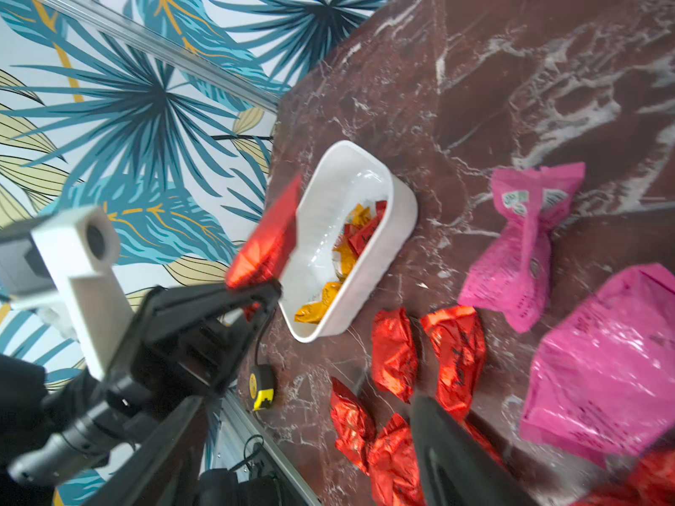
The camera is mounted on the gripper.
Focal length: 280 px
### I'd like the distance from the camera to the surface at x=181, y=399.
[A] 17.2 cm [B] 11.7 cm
A

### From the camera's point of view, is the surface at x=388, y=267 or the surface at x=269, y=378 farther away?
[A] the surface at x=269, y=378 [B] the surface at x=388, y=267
A

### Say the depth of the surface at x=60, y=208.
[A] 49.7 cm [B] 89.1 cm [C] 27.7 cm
A

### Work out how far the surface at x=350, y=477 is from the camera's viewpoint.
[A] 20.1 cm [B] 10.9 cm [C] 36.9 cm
C

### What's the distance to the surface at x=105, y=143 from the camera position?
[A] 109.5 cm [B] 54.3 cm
B

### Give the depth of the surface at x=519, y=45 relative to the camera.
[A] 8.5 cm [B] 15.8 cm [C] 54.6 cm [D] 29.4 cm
D

